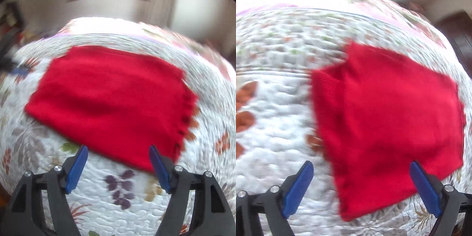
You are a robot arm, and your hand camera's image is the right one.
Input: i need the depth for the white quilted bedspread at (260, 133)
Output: Close to 14.3 cm.
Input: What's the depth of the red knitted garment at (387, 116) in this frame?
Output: Close to 21.6 cm.
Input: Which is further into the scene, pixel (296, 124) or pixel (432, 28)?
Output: Pixel (432, 28) is deeper.
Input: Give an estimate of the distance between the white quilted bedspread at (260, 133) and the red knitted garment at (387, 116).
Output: Around 19.6 cm.
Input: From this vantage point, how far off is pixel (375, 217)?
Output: Close to 17.4 cm.
